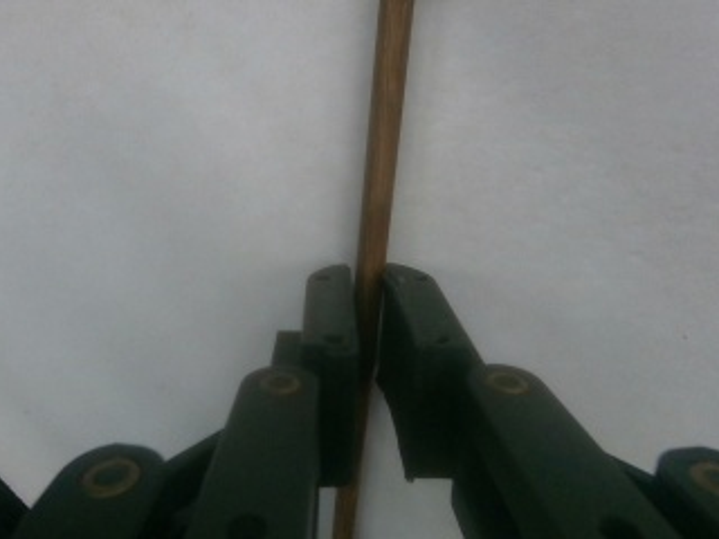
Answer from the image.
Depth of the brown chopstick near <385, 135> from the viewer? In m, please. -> The camera is 0.104 metres from the brown chopstick near <385, 135>.
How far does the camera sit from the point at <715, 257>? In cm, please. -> I'd estimate 11.5 centimetres.
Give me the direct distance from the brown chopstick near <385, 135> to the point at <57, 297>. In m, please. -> Around 0.084 metres, point to point.
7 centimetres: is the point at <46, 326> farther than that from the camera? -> yes
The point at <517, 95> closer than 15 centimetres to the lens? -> yes
